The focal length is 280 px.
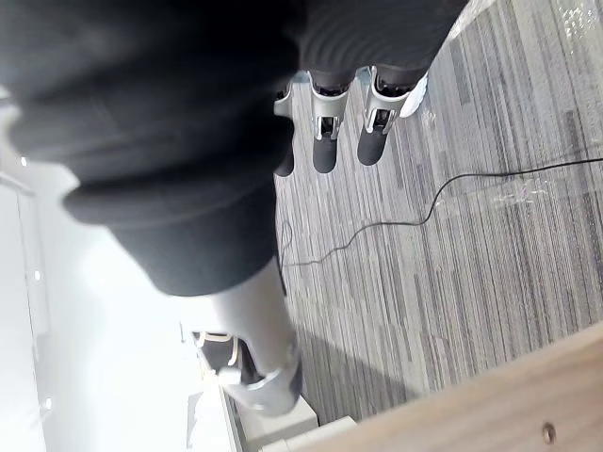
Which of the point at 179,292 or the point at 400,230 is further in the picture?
the point at 400,230

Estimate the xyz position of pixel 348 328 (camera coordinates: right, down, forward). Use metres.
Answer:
(0.293, 0.491, 1.532)

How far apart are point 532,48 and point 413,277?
71.8cm

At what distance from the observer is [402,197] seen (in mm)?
1058

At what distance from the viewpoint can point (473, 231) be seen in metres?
0.812

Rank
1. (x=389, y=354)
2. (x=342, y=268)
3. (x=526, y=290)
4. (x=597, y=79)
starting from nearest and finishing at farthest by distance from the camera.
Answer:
1. (x=597, y=79)
2. (x=526, y=290)
3. (x=389, y=354)
4. (x=342, y=268)

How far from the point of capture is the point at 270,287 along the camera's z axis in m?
0.073

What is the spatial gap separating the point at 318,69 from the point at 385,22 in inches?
0.67

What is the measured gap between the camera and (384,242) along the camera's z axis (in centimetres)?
118.0

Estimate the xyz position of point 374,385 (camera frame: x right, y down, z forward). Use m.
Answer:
(0.386, 0.710, 1.361)

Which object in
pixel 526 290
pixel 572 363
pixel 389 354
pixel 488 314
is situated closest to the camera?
pixel 572 363

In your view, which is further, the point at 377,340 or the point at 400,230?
the point at 377,340

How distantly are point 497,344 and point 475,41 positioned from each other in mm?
816

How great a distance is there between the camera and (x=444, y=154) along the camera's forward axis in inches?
34.49

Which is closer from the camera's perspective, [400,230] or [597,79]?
[597,79]

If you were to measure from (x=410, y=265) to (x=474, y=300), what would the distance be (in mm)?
257

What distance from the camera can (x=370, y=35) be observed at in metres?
0.064

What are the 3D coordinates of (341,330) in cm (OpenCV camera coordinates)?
(27.0, 52.6, 160.8)

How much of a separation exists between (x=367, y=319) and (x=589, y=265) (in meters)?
0.883

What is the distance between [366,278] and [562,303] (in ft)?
2.442

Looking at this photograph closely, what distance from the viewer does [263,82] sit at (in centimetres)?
5.3

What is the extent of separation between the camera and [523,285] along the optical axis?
0.707m

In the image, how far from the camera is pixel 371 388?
1.382 metres
